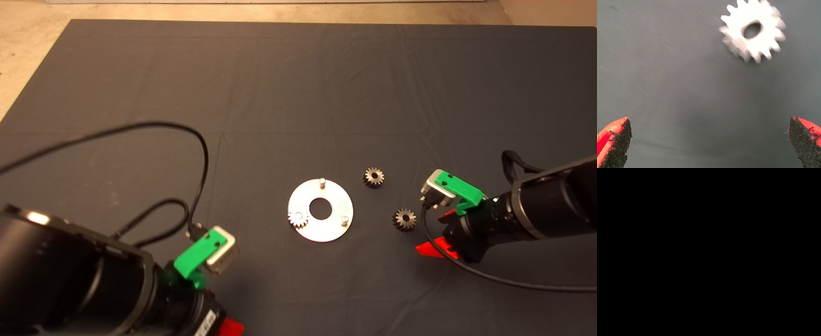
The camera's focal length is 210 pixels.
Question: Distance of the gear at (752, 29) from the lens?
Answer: approx. 0.155 m

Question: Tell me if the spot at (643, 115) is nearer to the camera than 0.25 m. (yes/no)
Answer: yes

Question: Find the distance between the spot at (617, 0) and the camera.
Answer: approx. 0.167 m

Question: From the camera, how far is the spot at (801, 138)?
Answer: approx. 0.090 m

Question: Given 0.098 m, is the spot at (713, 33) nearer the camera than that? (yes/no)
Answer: no

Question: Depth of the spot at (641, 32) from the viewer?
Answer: approx. 0.174 m

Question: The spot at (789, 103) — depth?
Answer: approx. 0.181 m

